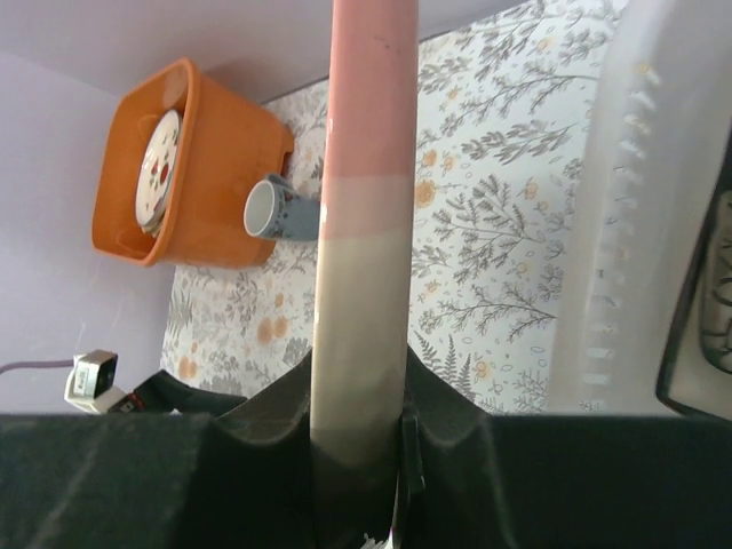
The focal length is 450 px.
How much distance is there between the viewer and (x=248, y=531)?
46 mm

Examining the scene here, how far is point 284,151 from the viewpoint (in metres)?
0.654

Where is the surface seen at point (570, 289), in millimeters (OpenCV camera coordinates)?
(94, 5, 207)

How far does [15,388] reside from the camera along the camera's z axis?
0.788 metres

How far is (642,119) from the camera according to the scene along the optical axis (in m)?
0.200

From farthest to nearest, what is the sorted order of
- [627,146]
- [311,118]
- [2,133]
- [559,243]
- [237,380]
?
1. [2,133]
2. [237,380]
3. [311,118]
4. [559,243]
5. [627,146]

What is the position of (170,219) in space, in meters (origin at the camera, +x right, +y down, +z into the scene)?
(-0.233, -0.072, 0.534)

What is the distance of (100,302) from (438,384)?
0.941m

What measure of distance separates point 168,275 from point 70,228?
0.201 metres

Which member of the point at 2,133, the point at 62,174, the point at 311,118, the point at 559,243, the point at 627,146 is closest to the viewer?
the point at 627,146

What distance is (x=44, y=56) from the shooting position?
2.413 ft

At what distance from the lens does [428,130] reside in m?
0.481

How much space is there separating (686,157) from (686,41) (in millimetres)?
52

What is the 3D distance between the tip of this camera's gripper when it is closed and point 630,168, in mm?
147

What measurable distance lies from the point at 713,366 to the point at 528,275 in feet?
0.598

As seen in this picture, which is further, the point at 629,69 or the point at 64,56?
the point at 64,56

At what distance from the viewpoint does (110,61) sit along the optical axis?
714 mm

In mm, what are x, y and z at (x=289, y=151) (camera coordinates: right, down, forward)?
(-114, -191, 669)

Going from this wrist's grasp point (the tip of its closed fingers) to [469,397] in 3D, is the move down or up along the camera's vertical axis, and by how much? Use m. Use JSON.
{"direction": "down", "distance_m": 0.086}

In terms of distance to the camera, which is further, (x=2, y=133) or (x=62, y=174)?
(x=62, y=174)

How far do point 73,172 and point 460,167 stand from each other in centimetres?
74.4

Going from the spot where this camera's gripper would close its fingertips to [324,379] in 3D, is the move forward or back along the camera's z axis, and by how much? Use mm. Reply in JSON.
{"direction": "back", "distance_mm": 70}

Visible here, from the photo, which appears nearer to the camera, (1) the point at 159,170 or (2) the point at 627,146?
(2) the point at 627,146

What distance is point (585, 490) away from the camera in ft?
0.102

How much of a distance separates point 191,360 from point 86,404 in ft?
1.131

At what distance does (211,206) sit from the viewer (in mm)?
575

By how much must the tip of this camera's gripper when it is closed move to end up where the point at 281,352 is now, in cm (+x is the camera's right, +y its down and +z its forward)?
(-11.4, 8.1, 46.6)
